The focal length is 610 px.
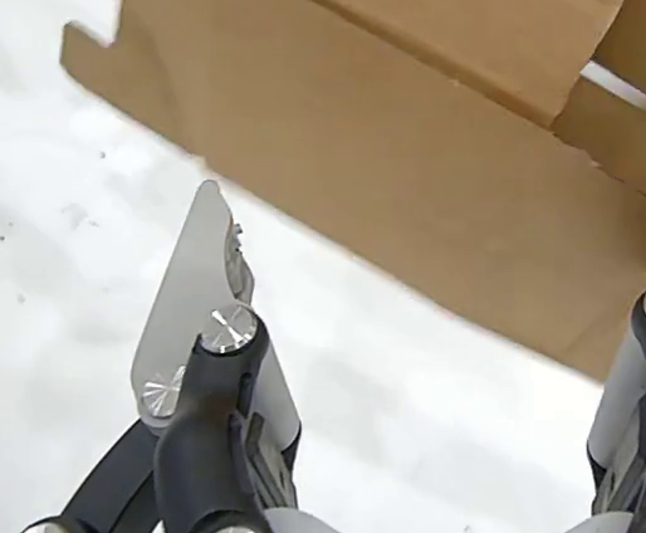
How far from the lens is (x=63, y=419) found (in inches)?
11.11

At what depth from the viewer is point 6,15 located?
0.396 m

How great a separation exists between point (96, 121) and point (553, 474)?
0.985ft

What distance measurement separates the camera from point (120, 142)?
0.354m

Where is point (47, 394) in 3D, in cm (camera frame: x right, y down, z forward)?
(-11.2, 5.0, 28.6)

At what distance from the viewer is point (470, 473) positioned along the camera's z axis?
0.917ft

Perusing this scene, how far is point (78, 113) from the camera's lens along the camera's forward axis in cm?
36.3

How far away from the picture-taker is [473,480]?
0.278m

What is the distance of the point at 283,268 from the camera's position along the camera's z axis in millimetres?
324

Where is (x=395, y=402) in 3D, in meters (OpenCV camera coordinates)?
(0.028, 0.064, 0.294)

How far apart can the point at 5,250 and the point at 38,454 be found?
0.097 meters

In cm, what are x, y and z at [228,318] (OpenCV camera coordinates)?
(-1.5, 0.8, 9.9)

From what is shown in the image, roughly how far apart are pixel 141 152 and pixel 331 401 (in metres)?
0.170

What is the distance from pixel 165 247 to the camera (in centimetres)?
32.5

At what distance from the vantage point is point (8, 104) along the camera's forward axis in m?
0.361
